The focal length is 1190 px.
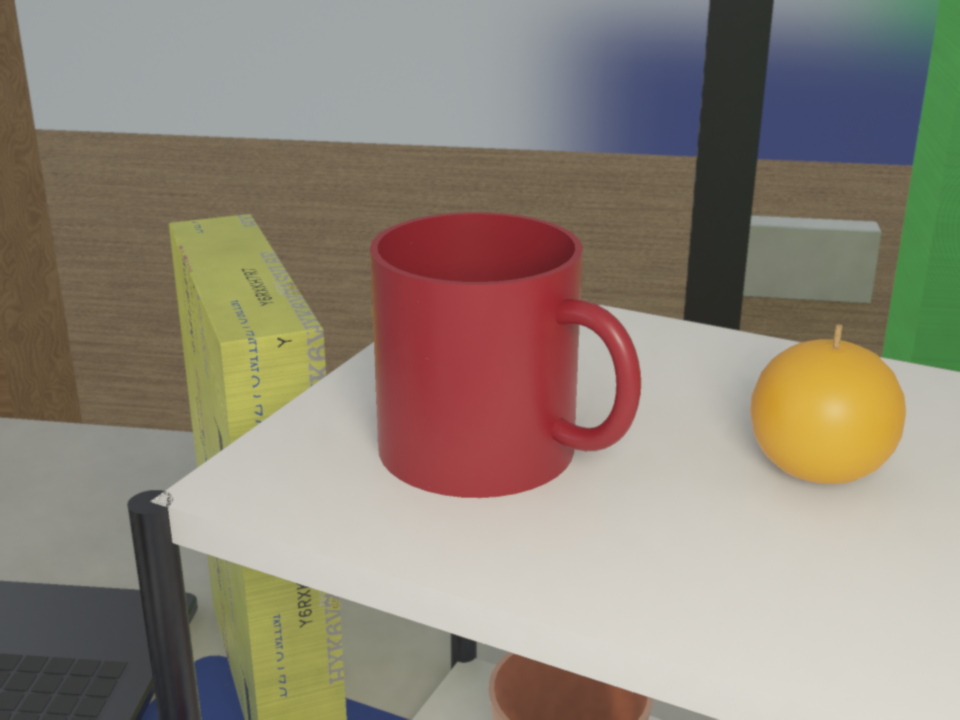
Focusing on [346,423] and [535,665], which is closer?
[346,423]

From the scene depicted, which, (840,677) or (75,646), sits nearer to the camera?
(840,677)

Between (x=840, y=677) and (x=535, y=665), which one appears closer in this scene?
(x=840, y=677)

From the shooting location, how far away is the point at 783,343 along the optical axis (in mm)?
629

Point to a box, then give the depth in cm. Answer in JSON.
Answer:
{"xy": [231, 392], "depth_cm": 61.8}

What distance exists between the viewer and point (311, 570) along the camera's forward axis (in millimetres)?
460

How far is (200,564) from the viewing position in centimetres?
95.9

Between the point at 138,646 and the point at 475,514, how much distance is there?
0.462 m

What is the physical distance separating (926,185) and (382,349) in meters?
1.744

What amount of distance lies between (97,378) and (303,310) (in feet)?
8.426

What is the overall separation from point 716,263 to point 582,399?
2.387 metres

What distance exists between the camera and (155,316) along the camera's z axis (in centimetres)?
341.5

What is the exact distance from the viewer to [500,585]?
0.436 metres

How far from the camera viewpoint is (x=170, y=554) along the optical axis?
1.613 feet

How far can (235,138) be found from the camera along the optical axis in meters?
5.176

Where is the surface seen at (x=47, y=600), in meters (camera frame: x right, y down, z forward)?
(-0.325, 0.181, 0.895)

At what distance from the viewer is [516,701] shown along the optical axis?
0.685 meters

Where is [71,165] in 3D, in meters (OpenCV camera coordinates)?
(-1.643, -0.782, 4.796)
